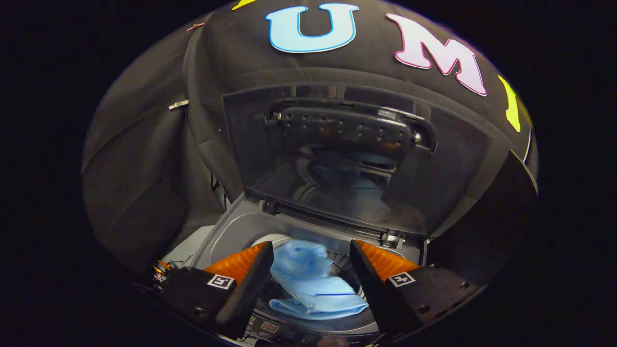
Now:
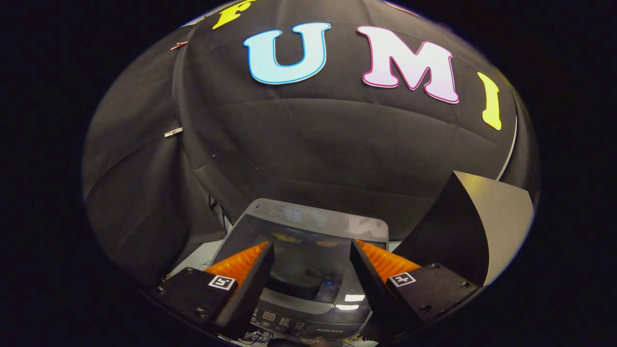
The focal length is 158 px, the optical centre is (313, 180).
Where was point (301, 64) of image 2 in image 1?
[328, 35]
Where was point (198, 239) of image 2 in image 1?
[196, 222]
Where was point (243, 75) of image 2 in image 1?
[262, 46]
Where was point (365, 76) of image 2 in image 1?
[398, 54]
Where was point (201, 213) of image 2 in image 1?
[201, 193]
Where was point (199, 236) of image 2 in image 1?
[197, 219]
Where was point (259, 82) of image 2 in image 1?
[279, 51]
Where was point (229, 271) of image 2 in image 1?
on the gripper
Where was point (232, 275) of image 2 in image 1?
on the gripper
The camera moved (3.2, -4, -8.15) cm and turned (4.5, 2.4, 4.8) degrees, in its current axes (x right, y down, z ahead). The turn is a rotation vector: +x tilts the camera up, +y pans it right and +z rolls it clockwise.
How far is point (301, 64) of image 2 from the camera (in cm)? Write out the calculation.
Same point in image 1: (328, 35)
Lens distortion: too large to triangulate
Depth by eye ≈ 37.4 cm
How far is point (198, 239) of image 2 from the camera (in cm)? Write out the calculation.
Same point in image 1: (196, 222)
Lens distortion: too large to triangulate
Depth by eye ≈ 101.2 cm
